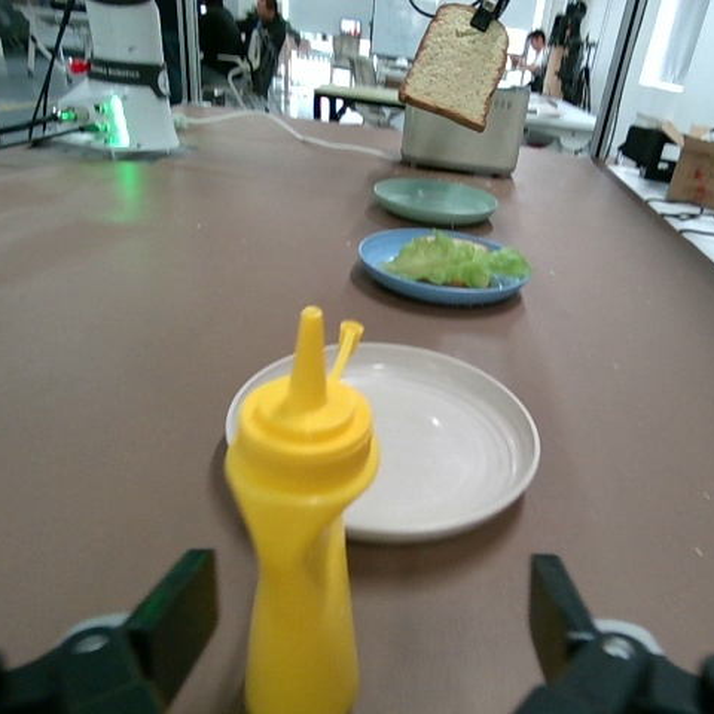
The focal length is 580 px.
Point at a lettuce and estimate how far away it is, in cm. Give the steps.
Position in the image: (436, 259)
Endpoints: (401, 250), (526, 275)
Size in pixels = √((526 - 401)² + (275 - 250)²) = 127 px
Real size ≈ 13.9 cm
Distance = focal length · real size / size in pixels = 580 · 13.9 / 127 = 63.5 cm
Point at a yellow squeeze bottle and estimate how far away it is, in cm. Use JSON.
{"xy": [304, 449], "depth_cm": 15.5}
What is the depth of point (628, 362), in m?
0.549
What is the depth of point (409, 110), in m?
1.179
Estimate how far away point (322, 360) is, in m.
0.162
